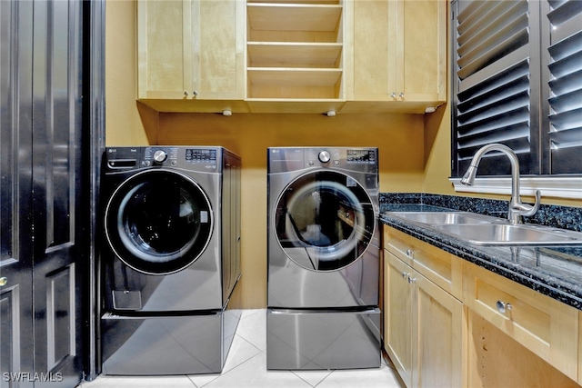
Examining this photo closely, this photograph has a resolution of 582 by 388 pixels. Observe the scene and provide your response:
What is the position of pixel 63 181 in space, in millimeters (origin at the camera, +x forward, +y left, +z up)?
(1343, 1119, 63)

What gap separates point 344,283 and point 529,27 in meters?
1.60

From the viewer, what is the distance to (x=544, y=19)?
127 centimetres

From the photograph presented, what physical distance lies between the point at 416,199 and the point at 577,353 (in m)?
1.85

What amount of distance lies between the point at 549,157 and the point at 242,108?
1.82 m

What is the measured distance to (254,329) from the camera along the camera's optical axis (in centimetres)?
206

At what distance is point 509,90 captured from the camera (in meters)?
1.46

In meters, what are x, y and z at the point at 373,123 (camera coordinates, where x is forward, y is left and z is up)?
(2.35, -0.71, 0.61)

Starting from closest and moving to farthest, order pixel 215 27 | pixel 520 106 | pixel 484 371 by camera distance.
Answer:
pixel 484 371, pixel 520 106, pixel 215 27

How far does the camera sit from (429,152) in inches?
89.5

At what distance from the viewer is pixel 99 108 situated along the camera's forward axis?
1.51 m

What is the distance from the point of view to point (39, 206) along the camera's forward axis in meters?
1.22

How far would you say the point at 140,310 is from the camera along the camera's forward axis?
1516mm

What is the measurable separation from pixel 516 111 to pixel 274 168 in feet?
4.29

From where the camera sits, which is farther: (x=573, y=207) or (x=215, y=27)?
(x=215, y=27)

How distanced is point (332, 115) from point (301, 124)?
271 mm

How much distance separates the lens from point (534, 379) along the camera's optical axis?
0.92 metres

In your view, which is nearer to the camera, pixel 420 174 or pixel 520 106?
pixel 520 106

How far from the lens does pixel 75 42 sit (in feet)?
4.61

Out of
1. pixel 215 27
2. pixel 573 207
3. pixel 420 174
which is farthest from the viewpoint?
pixel 420 174

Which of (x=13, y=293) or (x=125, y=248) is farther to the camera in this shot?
(x=125, y=248)

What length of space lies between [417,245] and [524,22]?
1.25 meters

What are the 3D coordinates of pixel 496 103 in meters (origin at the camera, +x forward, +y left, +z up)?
(1.54, -1.16, 0.51)
